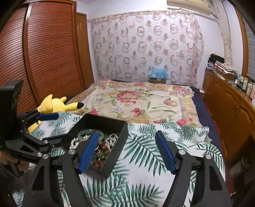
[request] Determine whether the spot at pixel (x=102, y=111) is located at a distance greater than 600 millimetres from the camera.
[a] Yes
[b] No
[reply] a
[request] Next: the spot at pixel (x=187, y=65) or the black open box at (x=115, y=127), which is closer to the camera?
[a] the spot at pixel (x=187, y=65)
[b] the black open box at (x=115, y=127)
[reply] b
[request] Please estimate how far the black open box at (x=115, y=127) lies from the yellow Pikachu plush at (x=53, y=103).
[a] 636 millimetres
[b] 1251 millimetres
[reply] a
